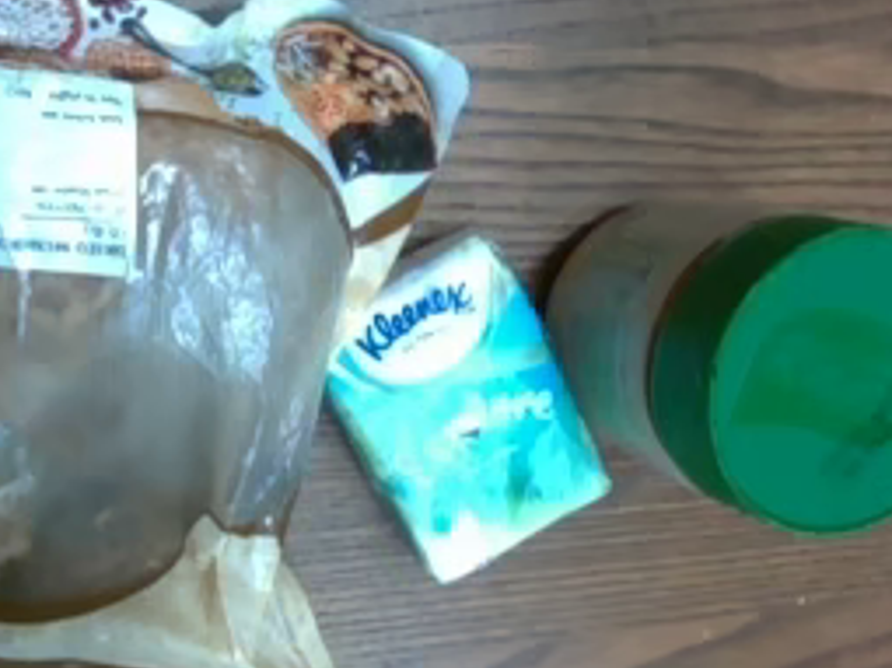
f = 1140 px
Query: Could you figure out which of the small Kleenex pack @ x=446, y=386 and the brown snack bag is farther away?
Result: the small Kleenex pack
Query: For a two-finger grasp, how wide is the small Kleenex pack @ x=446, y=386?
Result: ~0.052 m
